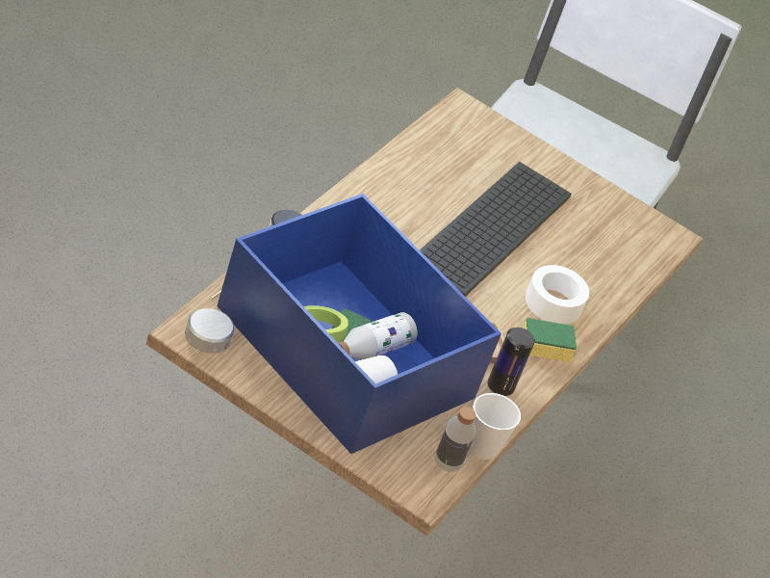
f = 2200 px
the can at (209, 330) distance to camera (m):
3.91
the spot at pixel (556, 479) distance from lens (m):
4.91
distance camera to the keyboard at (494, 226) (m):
4.35
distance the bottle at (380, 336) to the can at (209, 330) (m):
0.31
